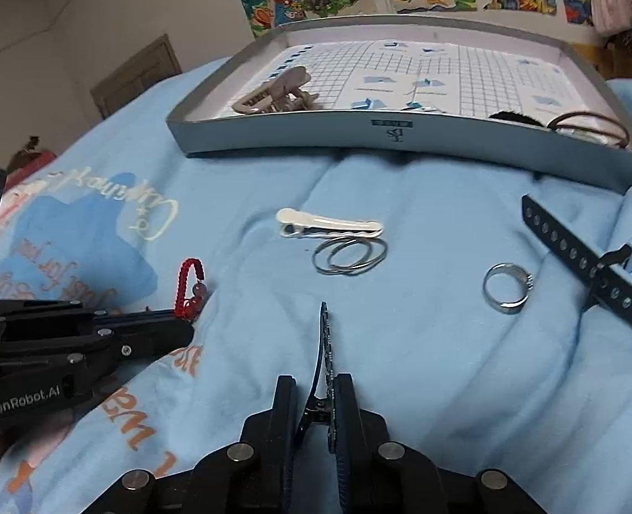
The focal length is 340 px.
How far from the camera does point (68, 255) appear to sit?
0.204m

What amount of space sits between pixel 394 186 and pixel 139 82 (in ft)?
6.181

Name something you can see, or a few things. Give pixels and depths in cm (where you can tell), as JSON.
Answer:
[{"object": "grey tray", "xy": [405, 139], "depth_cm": 18.6}, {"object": "light blue blanket", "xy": [416, 396], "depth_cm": 10.2}, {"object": "white hair clip", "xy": [330, 225], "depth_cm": 16.7}, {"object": "silver ring", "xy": [505, 285]}, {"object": "dark hair clip", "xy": [325, 351], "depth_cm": 11.9}]

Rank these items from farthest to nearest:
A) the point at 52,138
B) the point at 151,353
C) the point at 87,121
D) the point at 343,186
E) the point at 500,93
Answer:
the point at 87,121
the point at 52,138
the point at 500,93
the point at 343,186
the point at 151,353

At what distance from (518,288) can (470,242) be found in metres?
0.031

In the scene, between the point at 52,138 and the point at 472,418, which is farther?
the point at 52,138

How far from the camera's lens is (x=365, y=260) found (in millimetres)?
148

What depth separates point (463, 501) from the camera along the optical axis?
2.26 inches

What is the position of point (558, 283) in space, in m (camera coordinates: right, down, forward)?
(0.092, 0.007, 0.106)

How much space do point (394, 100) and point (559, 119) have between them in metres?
0.127

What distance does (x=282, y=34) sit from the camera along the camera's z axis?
1.196 ft

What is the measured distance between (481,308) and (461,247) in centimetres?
3.2

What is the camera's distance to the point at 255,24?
3.479 ft

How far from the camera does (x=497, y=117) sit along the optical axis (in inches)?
7.89

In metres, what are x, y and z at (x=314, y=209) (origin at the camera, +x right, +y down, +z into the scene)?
(-0.001, -0.026, 0.184)

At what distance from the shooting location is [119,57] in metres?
1.420

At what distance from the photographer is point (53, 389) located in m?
0.095

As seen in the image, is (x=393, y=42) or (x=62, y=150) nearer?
(x=393, y=42)
